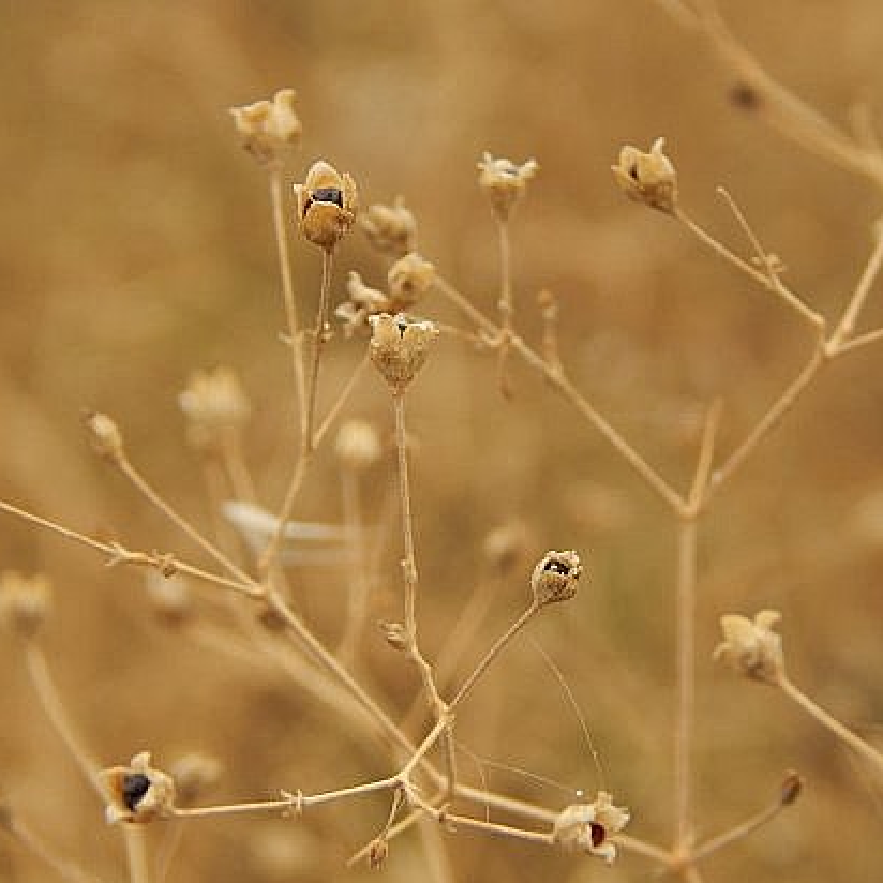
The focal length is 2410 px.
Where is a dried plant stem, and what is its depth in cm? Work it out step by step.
Position in the image: (686, 680)
Endpoints: (682, 851), (686, 517)
Size in pixels = √((686 - 682)² + (851 - 517)²) = 334 px
True size ≈ 1.8 cm
Distance from the camera = focal length × true size / size in pixels = 2410 × 1.8 / 334 = 13.0 cm
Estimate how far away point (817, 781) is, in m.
0.176
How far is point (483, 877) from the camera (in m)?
0.178
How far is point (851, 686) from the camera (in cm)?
17.8
